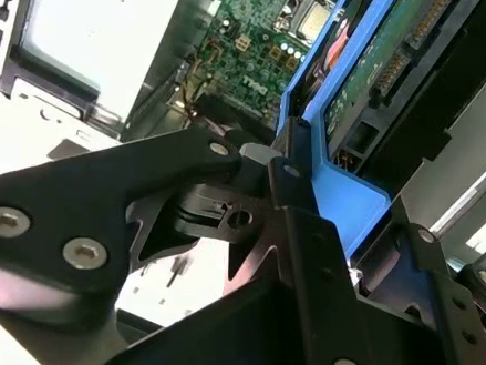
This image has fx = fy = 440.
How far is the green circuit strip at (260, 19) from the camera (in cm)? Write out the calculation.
Physical size ≈ 8.2 cm
Edge pixels: (222, 0), (304, 42)
Apparent size = √((304 − 222)² + (42 − 0)²) = 92 px
Distance = focal length × physical size / apparent size = 440 × 8.2 / 92 = 39.2 cm
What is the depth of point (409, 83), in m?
0.122
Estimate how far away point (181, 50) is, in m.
0.393
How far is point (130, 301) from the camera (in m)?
0.627
